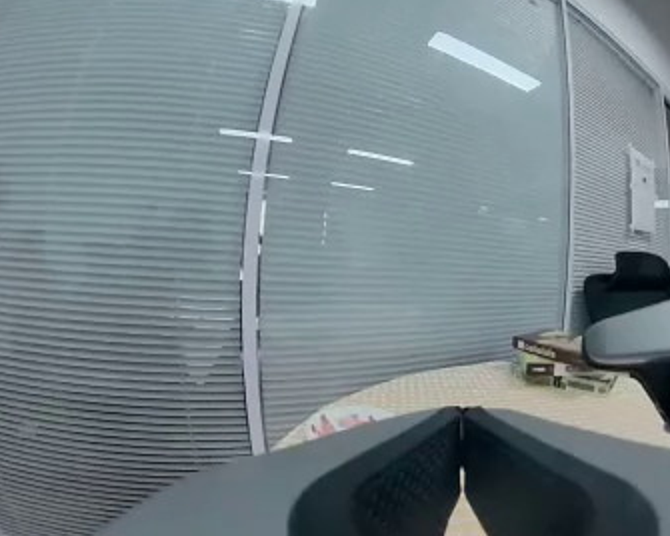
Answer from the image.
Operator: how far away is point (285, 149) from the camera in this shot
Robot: ~76.4 cm.
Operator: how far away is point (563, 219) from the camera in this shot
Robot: ~92.2 cm.
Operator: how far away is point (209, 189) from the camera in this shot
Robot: ~74.1 cm.
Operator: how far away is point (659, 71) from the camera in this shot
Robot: ~105.8 cm.
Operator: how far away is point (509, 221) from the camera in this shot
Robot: ~88.0 cm.
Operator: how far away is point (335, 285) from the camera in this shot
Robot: ~80.2 cm.
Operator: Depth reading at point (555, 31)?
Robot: ~88.6 cm.
